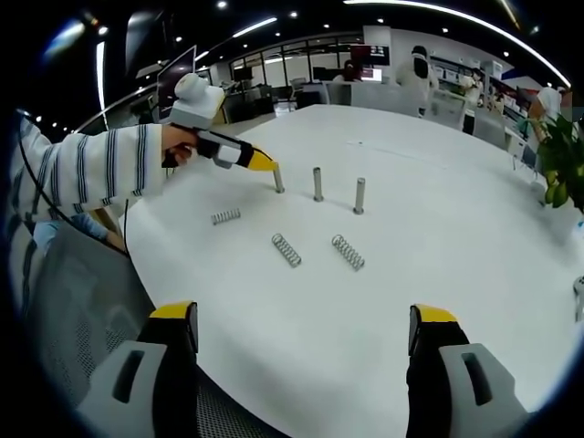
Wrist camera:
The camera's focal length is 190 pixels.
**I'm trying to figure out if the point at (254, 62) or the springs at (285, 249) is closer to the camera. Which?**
The springs at (285, 249).

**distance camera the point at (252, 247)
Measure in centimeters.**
Approx. 26 centimeters.

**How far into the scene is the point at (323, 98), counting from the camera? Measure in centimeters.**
Approx. 386 centimeters.

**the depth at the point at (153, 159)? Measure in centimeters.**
Approx. 19 centimeters.

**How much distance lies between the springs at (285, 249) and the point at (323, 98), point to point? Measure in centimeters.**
Approx. 472 centimeters.

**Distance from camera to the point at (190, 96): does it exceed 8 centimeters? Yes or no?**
Yes.

